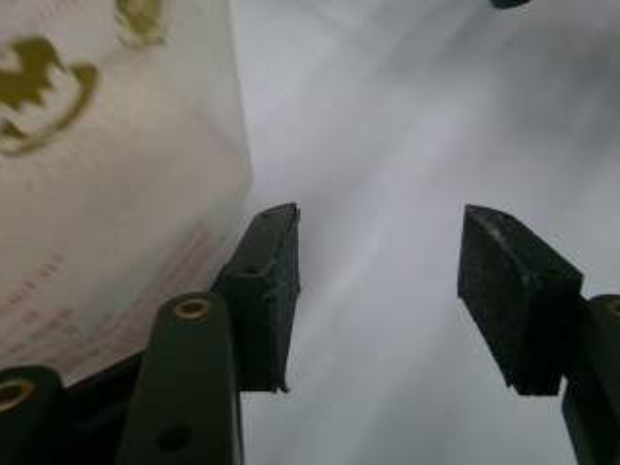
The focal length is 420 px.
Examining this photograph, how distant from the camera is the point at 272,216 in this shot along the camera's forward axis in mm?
107

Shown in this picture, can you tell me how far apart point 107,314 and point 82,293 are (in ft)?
0.043

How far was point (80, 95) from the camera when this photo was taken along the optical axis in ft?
0.222

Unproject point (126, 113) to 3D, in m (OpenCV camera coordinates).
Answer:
(-0.033, -0.021, 0.077)

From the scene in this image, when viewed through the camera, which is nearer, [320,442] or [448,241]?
[320,442]

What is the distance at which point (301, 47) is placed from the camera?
0.218m

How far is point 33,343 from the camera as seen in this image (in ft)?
0.284

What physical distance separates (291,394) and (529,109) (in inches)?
7.17

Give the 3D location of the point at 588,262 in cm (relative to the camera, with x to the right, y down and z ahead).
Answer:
(12.8, 1.4, 18.4)

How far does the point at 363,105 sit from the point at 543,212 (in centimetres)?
10.1

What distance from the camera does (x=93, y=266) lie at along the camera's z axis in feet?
0.287

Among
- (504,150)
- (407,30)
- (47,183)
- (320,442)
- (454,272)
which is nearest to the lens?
(47,183)

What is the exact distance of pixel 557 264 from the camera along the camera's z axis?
7.4 centimetres

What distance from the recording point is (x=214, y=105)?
0.100 m

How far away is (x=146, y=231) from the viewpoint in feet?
0.315

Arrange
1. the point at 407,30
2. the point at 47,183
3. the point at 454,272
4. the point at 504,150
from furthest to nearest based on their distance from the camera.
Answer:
the point at 407,30 > the point at 504,150 > the point at 454,272 > the point at 47,183

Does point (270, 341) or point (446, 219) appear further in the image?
point (446, 219)

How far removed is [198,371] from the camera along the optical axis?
0.196 feet

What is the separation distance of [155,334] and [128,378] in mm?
11

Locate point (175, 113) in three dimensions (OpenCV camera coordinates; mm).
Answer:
(-27, -25, 88)

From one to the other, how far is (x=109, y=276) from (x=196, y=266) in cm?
3.2

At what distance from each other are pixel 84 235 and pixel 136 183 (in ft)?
0.046

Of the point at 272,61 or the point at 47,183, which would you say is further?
the point at 272,61
